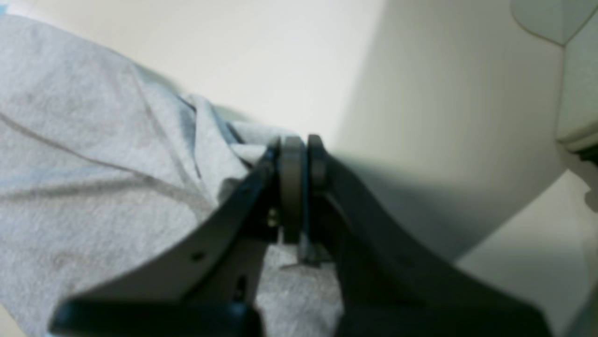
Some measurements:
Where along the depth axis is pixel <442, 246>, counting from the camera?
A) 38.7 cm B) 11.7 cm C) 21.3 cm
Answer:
C) 21.3 cm
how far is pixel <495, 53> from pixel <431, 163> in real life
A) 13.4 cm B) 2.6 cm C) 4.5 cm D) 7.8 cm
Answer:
A) 13.4 cm
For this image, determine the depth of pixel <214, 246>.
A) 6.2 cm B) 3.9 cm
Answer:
A) 6.2 cm
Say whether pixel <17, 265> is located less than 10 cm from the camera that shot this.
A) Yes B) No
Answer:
B) No
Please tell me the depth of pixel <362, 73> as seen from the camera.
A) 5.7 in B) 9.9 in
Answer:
B) 9.9 in
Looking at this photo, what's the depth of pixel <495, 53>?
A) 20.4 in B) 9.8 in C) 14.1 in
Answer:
B) 9.8 in
